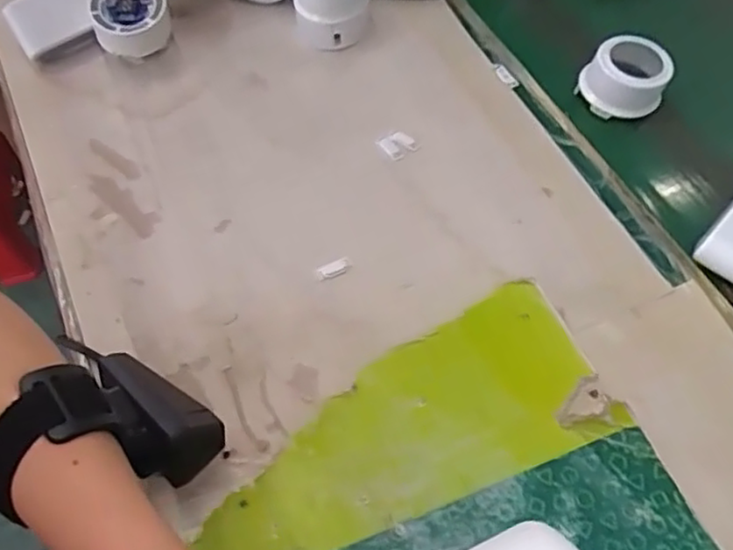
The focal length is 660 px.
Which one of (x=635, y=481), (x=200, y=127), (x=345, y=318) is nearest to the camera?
(x=635, y=481)

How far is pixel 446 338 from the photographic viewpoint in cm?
37.6

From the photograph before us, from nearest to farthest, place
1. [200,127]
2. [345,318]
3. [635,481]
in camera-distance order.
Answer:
[635,481] → [345,318] → [200,127]

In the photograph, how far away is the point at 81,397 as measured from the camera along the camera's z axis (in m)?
0.252

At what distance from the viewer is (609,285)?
0.400 metres

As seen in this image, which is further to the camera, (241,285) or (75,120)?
(75,120)

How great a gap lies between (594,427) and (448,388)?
0.239ft

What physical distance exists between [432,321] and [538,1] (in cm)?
31.4

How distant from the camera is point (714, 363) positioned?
1.221 ft

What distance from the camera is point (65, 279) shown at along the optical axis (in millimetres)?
380

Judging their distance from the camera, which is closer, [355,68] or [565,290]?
[565,290]

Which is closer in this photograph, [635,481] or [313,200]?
[635,481]

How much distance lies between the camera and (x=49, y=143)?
44.0 centimetres

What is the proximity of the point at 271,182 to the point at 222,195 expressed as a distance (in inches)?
1.29

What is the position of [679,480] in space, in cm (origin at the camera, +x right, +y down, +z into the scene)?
(14.9, 9.9, 33.8)

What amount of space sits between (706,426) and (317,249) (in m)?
0.224

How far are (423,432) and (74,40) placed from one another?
14.51 inches

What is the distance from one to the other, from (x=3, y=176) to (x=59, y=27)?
95.2 cm

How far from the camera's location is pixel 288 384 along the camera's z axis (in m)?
0.357

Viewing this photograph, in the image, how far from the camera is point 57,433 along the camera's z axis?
0.779 ft

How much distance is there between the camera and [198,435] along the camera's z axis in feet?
0.940

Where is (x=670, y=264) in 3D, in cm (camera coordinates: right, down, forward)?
(17.2, -0.5, 40.6)

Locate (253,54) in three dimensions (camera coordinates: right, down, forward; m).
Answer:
(-0.083, -0.161, 0.484)
